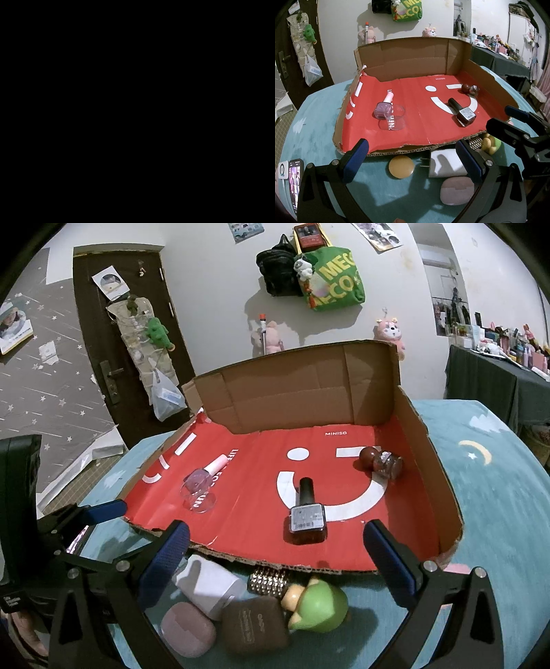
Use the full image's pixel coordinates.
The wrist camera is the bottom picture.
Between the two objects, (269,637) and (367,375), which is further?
(367,375)

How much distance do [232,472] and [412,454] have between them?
0.243 m

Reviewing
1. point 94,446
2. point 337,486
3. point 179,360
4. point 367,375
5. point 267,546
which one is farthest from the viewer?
point 179,360

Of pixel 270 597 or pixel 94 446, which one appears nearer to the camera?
pixel 270 597

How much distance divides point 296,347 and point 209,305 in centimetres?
69.7

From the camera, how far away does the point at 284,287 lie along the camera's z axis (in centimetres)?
85.3

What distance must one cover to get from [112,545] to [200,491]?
0.593 ft

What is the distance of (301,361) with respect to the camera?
0.295 meters

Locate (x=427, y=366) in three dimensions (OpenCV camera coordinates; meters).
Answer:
(0.947, -0.593, 0.973)

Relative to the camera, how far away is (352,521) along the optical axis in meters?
0.191

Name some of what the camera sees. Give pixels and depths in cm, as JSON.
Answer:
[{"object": "white charger", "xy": [210, 583], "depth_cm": 15.0}, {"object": "dark red nail polish bottle", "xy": [307, 520], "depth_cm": 18.2}, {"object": "round dark red bottle", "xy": [381, 462], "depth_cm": 21.1}, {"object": "lilac nail polish bottle", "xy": [203, 479], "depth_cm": 28.4}, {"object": "cut-open cardboard box", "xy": [302, 388], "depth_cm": 32.3}, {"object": "brown case", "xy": [254, 625], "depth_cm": 12.0}]

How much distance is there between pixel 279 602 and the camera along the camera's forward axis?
0.136 metres

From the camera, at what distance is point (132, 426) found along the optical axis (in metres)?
0.988

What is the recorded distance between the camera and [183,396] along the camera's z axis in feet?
3.891

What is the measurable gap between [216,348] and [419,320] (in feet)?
4.507

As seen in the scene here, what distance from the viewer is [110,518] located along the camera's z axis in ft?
0.544

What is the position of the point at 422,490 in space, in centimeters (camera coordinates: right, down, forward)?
(13.8, 2.7, 16.3)

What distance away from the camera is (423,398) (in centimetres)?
110.4
